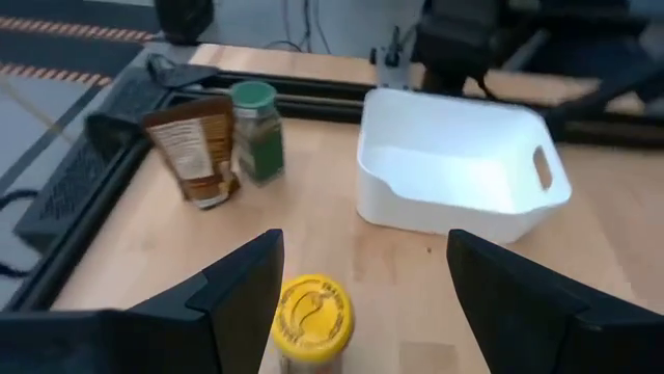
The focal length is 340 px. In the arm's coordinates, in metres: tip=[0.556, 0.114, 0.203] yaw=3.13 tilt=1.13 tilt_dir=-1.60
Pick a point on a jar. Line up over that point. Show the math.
Jar: at (310, 318)
Where the gripper would land: (347, 352)
Gap right in the image: about -0.020 m
Gap up in the image: about 0.017 m
Image right, in the arm's axes = (cos(yaw), sin(yaw)) = (cos(3.13), sin(3.13)) = (-1.000, 0.012)
Image up, in the arm's axes = (-sin(yaw), cos(yaw)) = (-0.012, -1.000)
Move = gap right * image right + gap up * image up = -0.020 * (-1.000, 0.012) + 0.017 * (-0.012, -1.000) = (0.020, -0.017) m
New position = tip + move = (0.556, 0.114) + (0.020, -0.017) = (0.576, 0.097) m
Length of the move = sqrt(0.020^2 + (-0.017)^2) = 0.026 m
Lined up to begin with (within 0.02 m)? 0.026 >= 0.02, so no
